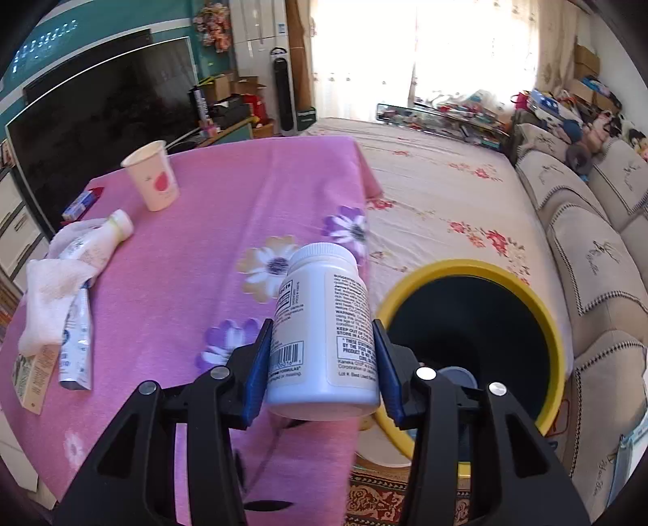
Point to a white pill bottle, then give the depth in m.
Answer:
(322, 324), 0.092 m

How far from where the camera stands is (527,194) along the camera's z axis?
117.1 cm

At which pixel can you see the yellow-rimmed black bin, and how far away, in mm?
(469, 324), 291 mm

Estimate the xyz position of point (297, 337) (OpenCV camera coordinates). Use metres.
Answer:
(-0.009, 0.027, 0.090)

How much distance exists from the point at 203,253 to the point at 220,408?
0.630 ft

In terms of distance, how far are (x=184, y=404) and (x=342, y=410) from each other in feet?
0.184

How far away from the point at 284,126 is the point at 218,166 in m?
2.139

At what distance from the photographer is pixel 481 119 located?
5.345 ft

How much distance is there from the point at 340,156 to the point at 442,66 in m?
2.475

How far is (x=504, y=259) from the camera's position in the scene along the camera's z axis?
0.851 meters

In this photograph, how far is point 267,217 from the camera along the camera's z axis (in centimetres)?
25.3

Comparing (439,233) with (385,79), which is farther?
(385,79)

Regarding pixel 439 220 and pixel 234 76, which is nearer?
pixel 439 220

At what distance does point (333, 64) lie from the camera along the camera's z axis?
6.367ft

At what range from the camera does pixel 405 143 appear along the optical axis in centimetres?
163.3

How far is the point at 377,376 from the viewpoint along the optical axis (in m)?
0.088

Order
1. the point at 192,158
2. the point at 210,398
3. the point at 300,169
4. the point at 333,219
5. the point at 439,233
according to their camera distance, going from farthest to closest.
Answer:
the point at 439,233, the point at 192,158, the point at 300,169, the point at 333,219, the point at 210,398

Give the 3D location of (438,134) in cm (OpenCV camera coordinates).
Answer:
(103.8, -116.2, 181.8)

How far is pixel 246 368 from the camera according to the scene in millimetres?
81
